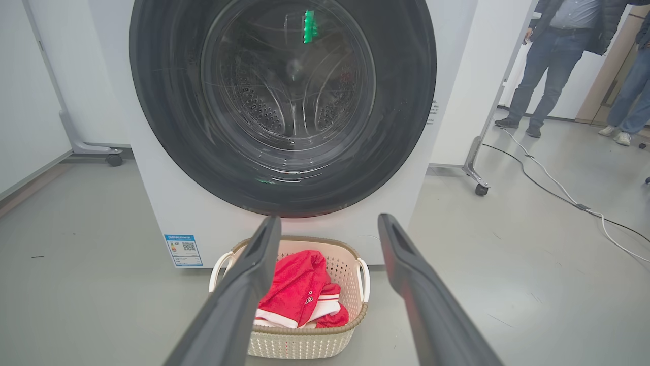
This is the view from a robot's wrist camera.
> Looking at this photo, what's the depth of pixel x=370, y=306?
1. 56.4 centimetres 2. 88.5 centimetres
1. 56.4 centimetres
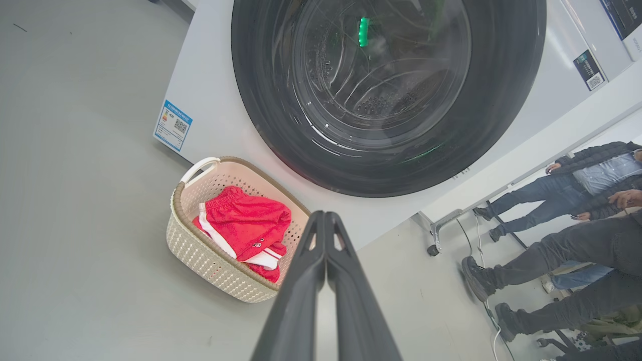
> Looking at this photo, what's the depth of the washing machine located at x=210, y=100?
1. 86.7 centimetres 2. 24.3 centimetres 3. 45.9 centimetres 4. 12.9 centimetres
3. 45.9 centimetres
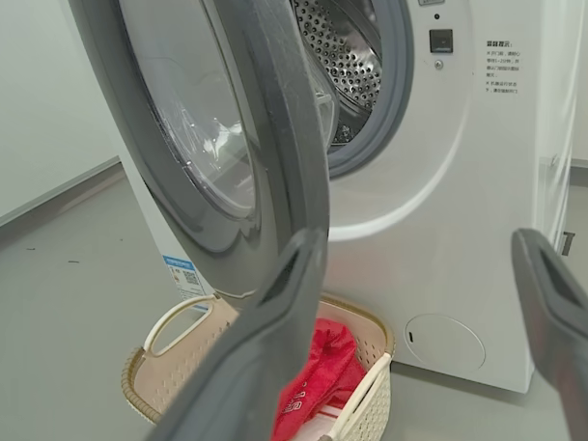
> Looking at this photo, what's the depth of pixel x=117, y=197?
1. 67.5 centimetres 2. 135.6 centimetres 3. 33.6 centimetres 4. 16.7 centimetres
2. 135.6 centimetres
